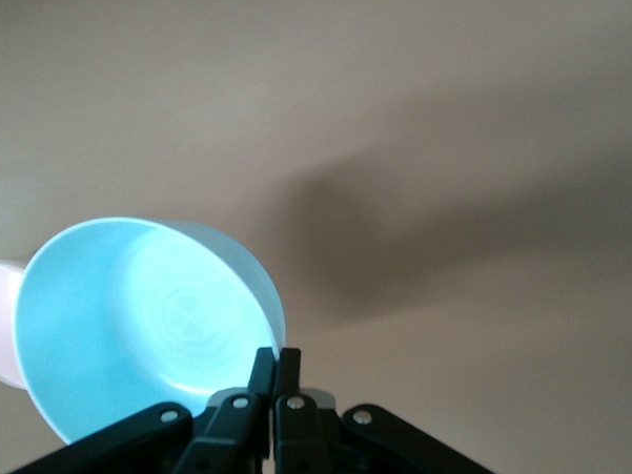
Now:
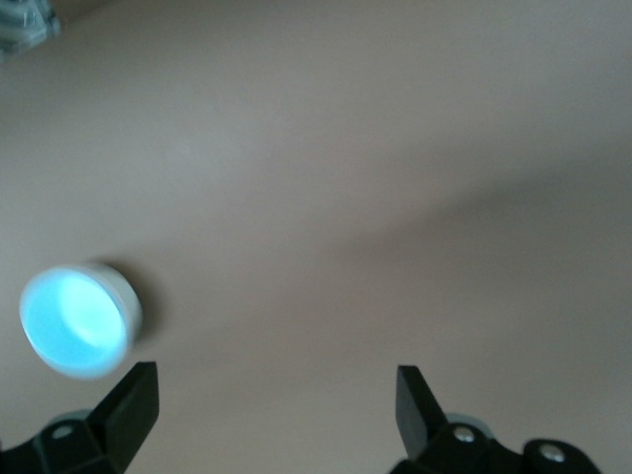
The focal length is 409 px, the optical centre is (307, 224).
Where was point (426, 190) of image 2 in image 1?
[555, 180]
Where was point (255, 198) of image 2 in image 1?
[269, 171]
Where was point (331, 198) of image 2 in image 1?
[390, 180]
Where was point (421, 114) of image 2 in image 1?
[569, 42]
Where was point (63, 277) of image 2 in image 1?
out of view
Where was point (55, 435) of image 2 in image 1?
on the gripper
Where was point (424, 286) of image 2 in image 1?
[524, 330]
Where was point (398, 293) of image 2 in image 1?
[479, 335]
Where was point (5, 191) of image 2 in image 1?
out of view
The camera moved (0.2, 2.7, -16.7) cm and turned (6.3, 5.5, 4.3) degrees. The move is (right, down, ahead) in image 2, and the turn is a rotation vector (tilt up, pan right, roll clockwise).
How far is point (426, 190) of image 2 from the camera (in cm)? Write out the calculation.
Same point in image 1: (555, 180)
Lens distortion: small
With the camera's turn undone = (555, 180) rotated by (-6.3, -5.5, -4.3) degrees = (500, 210)
Shift in x = 500 - 426 = 74 px
Pixels from centre = 500 - 307 = 193 px
Depth = (focal length * move right - pixels from centre * move ahead) / shift = (409 * 0.2 - 193 * (-16.7)) / 74 = (81.8 - (-3223.1)) / 74 = 3304.9 / 74 = 44.7 cm
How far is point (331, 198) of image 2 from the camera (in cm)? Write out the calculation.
Same point in image 1: (390, 180)
Lens distortion: small
With the camera's turn undone = (390, 180) rotated by (-6.3, -5.5, -4.3) degrees = (348, 221)
Shift in y = 221 - 198 = 23 px
Pixels from centre = 221 - 224 = -3 px
Depth = (focal length * move down - pixels from centre * move ahead) / shift = (409 * 2.7 - (-3) * (-16.7)) / 23 = (1104.3 - 50.1) / 23 = 1054.2 / 23 = 45.8 cm
